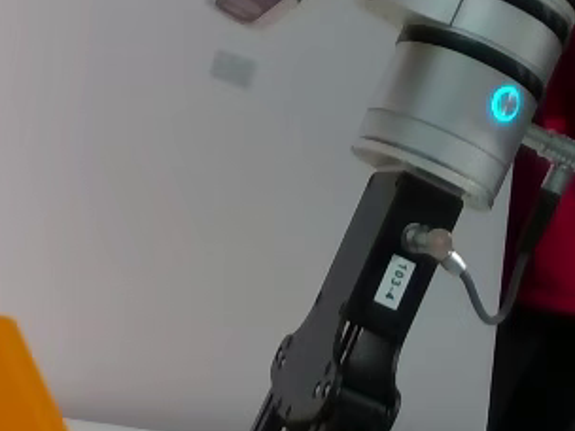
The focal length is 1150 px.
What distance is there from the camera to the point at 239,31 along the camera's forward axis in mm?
830

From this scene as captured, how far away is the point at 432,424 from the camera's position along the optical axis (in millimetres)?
828

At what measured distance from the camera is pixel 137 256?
2.801 ft

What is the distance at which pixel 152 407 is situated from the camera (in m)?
0.860

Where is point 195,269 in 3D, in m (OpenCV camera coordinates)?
(-0.067, 0.040, 0.847)

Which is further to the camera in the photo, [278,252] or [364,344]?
[278,252]

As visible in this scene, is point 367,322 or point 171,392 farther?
point 171,392

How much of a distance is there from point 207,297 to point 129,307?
2.34 inches

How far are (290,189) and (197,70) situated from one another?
10.9 cm

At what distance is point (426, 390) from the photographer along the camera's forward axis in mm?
827

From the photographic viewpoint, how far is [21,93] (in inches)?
33.82

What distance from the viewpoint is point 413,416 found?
0.830m

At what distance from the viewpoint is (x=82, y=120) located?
853 millimetres

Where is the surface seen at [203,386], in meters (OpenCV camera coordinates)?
(-0.062, 0.127, 0.852)

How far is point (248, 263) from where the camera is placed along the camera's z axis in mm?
841

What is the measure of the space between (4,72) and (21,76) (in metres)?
0.013

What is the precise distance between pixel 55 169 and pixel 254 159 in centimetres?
14.9

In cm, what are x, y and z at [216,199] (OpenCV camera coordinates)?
(-5.2, -1.2, 84.1)

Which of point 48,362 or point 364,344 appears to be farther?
point 48,362

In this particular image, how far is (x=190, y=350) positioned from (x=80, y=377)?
0.087m

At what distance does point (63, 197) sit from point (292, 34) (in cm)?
20.8
